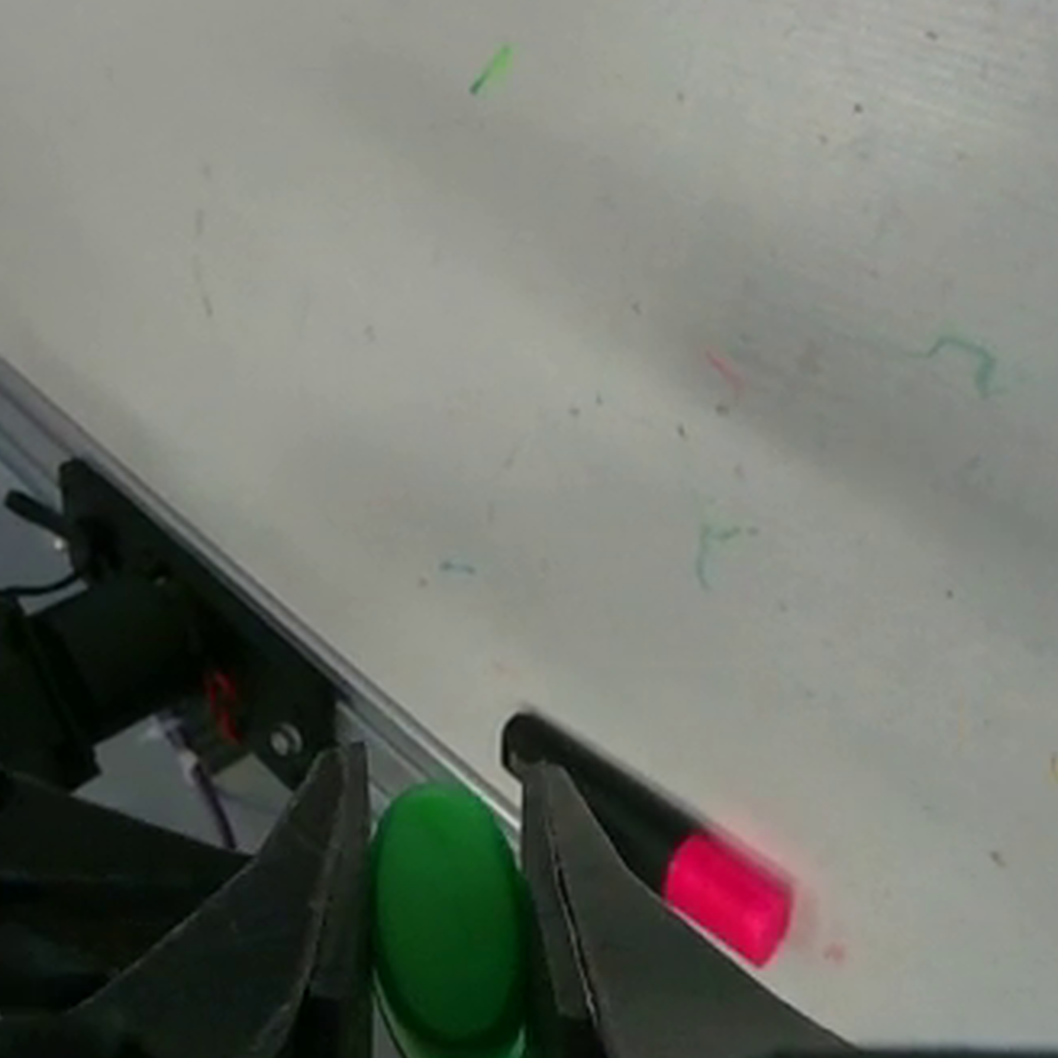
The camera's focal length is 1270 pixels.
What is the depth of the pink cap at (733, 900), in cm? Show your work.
True span ~ 3.6 cm
Endpoints: (672, 864), (786, 932)
Span in the image = sqrt((786 - 672)**2 + (932 - 864)**2) = 133 px
Depth = focal length * true span / span in the image = 1270 * 3.6 / 133 = 34.4 cm
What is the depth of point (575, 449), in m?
0.35
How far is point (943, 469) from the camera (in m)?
0.27
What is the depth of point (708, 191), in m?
0.29
